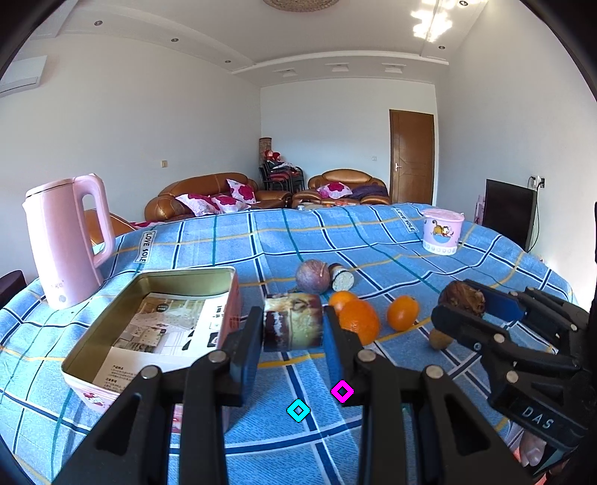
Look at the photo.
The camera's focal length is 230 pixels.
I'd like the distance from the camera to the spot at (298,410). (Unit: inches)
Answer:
5.7 in.
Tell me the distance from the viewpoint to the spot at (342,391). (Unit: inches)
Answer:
2.6 in.
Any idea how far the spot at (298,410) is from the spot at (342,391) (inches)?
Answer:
4.2 in.
